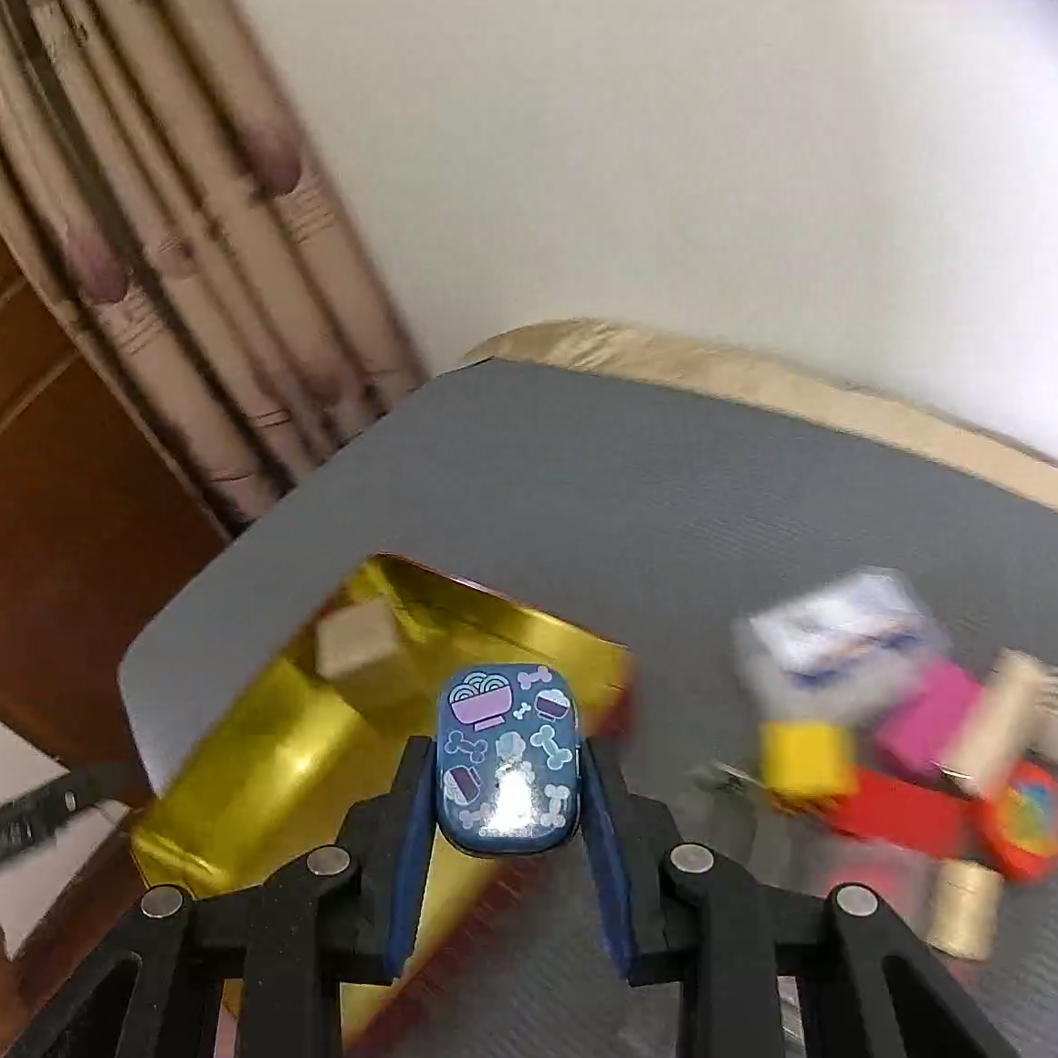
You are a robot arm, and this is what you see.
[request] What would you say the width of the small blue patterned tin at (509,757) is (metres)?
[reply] My estimate is 0.029 metres.
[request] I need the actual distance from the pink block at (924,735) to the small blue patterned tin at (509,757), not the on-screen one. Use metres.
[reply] Close to 0.198 metres.
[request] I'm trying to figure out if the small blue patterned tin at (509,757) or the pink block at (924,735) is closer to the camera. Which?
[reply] Looks like the small blue patterned tin.
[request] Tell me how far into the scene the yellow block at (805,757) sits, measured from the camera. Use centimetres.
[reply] 19.5 centimetres, roughly.
